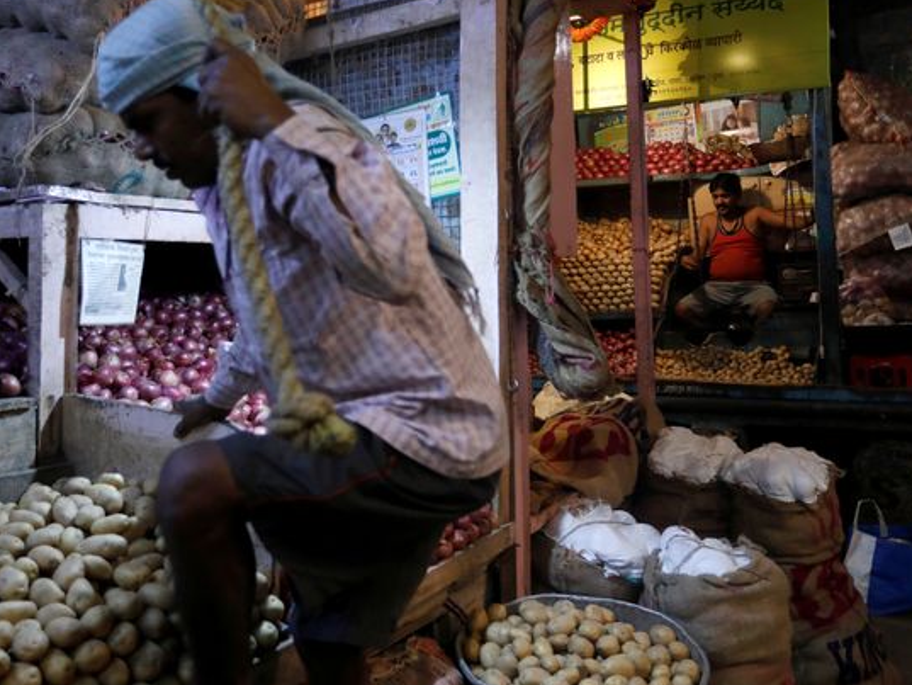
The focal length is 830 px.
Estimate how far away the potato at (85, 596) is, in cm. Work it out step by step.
Edges: (66, 605), (95, 586)
Actual span ≈ 8.8 cm
Span in pixels = √((95 - 66)² + (605 - 586)²) = 35 px
Depth = focal length · actual span / span in pixels = 830 · 8.8 / 35 = 208.7 cm
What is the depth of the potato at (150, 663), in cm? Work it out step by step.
Edges: (149, 640), (149, 681)
Actual span ≈ 10.1 cm
Span in pixels = 681 - 640 = 41 px
Depth = focal length · actual span / span in pixels = 830 · 10.1 / 41 = 204.5 cm
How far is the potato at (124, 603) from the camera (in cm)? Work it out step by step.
Edges: (105, 604), (144, 605)
Actual span ≈ 9.9 cm
Span in pixels = √((144 - 105)² + (605 - 604)²) = 39 px
Depth = focal length · actual span / span in pixels = 830 · 9.9 / 39 = 210.7 cm
